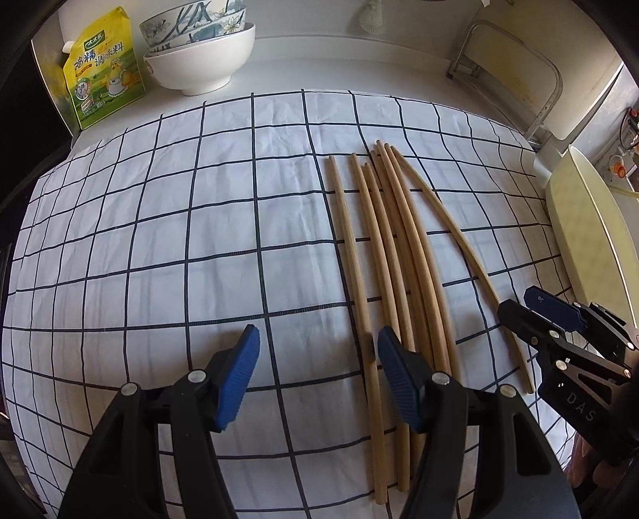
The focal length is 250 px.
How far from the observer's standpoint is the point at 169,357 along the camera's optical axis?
11.3 cm

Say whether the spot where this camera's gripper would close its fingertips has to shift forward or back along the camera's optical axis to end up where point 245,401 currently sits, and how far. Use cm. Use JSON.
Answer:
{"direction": "back", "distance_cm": 2.1}

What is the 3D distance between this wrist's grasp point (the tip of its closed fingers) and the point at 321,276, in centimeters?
3.1

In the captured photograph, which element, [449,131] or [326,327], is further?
[449,131]

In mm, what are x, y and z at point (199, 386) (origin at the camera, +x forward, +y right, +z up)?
(68, -40, -40)

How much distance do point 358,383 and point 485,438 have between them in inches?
3.00

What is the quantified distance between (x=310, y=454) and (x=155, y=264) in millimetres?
145

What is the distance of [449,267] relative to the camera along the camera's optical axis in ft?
0.500

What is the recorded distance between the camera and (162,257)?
13.5cm

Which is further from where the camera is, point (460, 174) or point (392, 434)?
point (460, 174)

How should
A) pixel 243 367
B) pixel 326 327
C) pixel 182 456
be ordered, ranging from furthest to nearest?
pixel 326 327
pixel 243 367
pixel 182 456

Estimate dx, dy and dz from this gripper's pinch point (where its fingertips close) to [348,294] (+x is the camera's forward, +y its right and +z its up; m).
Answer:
(0.007, 0.017, 0.019)

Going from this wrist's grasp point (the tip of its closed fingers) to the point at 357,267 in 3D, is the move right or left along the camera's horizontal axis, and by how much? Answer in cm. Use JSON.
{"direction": "right", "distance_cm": 2.3}

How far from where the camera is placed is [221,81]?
0.212 m

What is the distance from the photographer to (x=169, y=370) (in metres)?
0.110

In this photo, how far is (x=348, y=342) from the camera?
0.127 m

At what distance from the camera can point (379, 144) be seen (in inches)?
7.29

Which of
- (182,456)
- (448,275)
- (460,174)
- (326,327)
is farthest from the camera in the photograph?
(460,174)

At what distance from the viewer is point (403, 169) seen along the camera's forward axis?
0.604ft

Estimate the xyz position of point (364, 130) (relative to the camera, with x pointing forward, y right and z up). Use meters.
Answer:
(0.195, 0.041, 0.125)

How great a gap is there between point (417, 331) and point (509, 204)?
17.9cm

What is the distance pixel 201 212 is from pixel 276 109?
0.118 meters

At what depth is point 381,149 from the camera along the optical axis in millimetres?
181

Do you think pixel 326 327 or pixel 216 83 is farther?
pixel 216 83

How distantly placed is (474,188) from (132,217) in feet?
0.962

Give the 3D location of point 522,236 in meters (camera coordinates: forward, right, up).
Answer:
(0.174, 0.197, 0.030)

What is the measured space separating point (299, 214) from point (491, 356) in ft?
0.539
